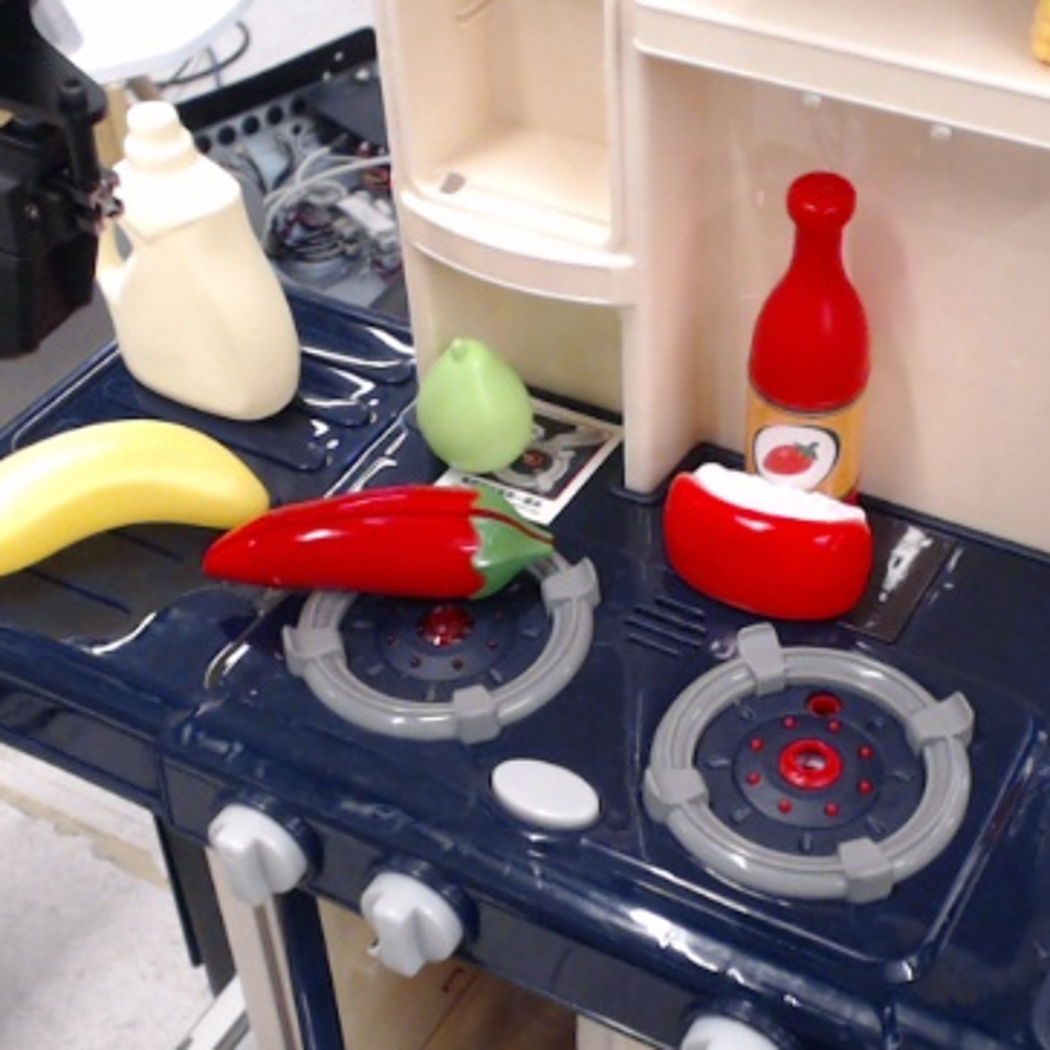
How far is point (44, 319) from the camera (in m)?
0.401
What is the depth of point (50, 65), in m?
0.360
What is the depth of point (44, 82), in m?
0.356
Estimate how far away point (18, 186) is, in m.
0.360
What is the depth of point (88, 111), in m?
0.351
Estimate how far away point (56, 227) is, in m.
0.377
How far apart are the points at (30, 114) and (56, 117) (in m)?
0.006
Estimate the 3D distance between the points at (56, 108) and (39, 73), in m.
0.013
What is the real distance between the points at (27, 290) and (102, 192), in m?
0.030
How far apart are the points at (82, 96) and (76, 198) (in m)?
0.021
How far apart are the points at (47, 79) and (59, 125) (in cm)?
1.3
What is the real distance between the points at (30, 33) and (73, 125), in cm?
3.2
